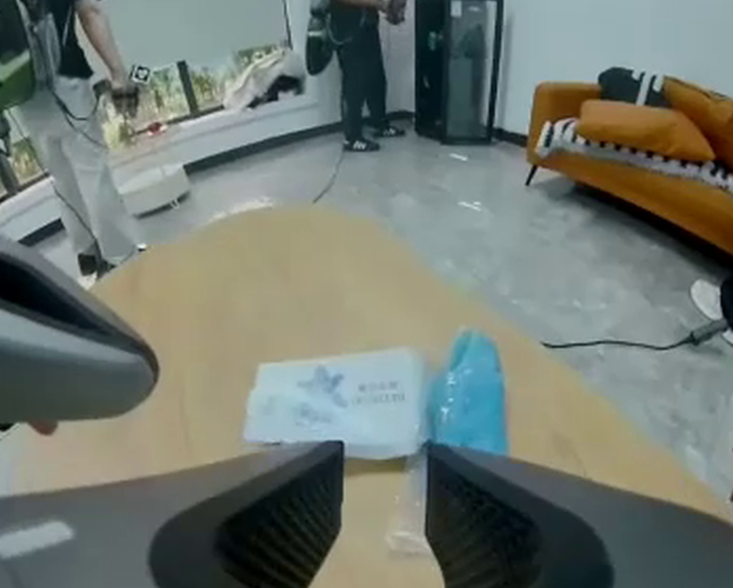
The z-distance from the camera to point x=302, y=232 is 44 cm.
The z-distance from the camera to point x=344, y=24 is 167 cm.
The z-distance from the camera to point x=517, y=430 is 20 cm.
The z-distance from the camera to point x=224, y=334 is 31 cm.
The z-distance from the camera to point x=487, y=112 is 192 cm.
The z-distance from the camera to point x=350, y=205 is 148 cm.
